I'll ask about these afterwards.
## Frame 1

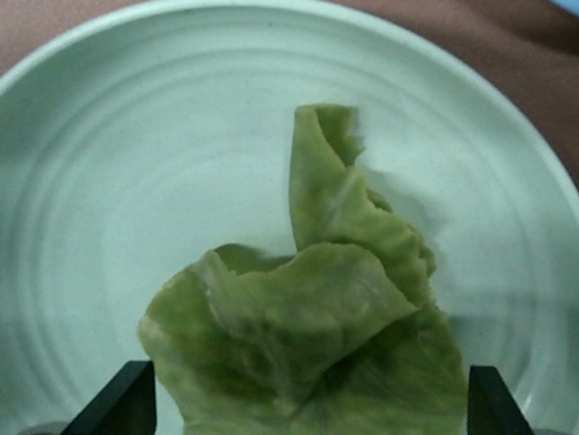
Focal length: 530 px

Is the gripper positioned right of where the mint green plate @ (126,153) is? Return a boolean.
True

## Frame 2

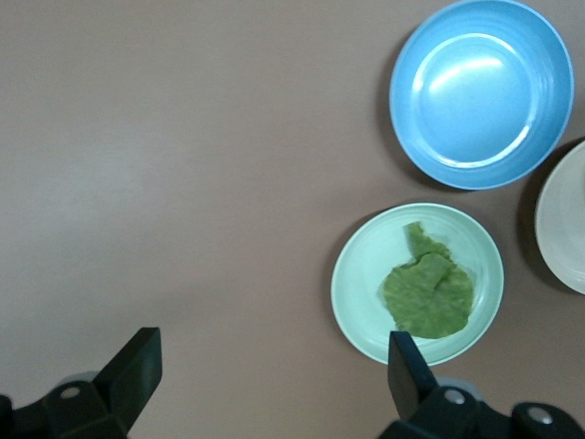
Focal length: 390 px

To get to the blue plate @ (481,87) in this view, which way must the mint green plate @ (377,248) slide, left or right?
Right

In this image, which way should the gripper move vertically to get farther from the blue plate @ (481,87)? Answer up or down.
Down

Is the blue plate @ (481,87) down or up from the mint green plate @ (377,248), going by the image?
Up

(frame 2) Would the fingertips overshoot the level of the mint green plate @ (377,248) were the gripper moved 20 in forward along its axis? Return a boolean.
True

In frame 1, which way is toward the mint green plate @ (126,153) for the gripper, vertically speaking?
Up

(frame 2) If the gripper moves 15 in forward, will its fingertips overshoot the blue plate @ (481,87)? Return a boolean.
True

